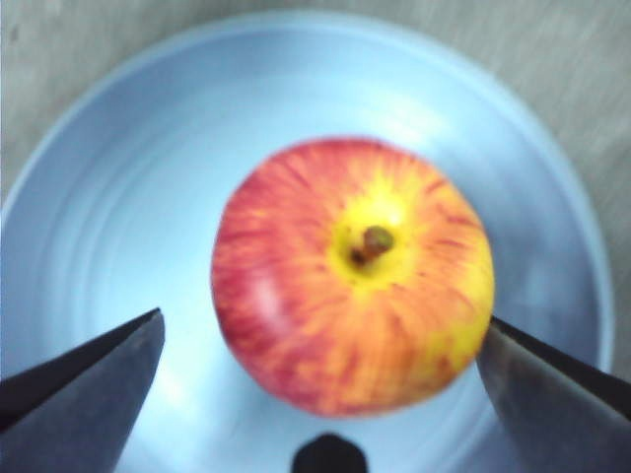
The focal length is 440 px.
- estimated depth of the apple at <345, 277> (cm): 9
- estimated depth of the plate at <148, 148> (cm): 18
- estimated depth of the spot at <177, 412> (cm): 16
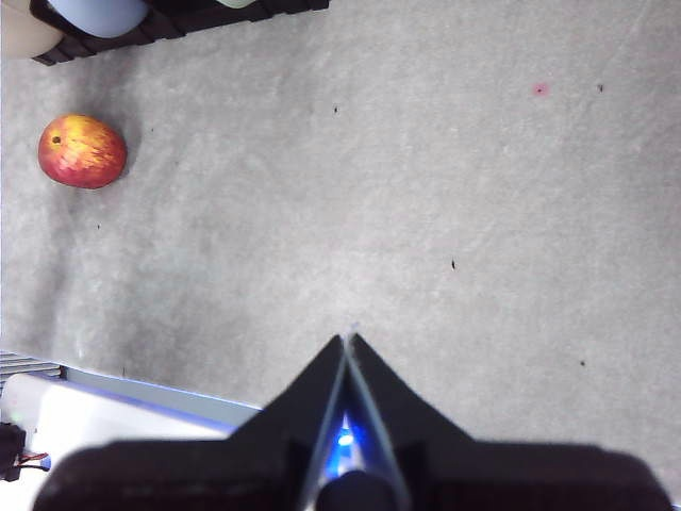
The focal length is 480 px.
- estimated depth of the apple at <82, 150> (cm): 46
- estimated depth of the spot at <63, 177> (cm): 47
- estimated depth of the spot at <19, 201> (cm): 59
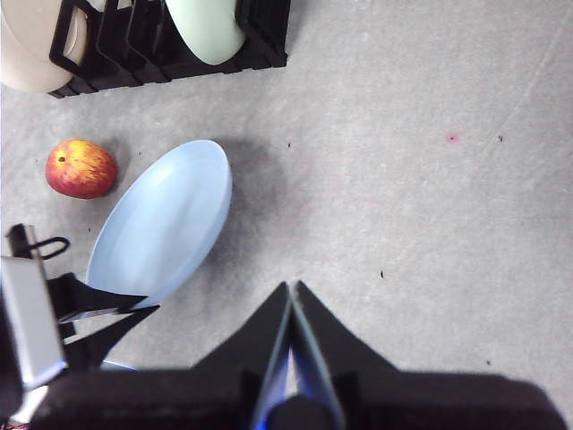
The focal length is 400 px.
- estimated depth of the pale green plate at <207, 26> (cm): 35
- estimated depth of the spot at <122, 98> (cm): 56
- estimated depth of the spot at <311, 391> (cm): 9
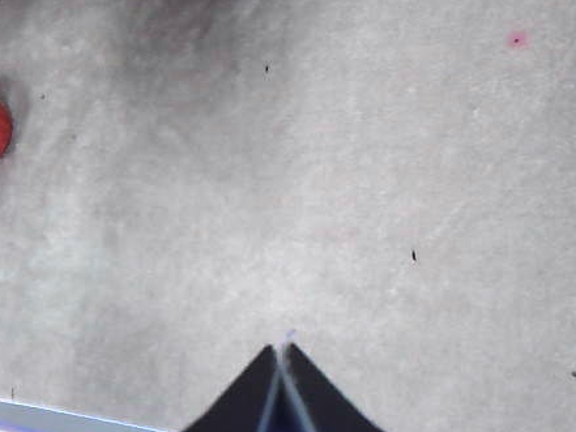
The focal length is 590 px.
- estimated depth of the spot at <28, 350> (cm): 48
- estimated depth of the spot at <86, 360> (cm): 45
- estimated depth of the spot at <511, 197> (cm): 33
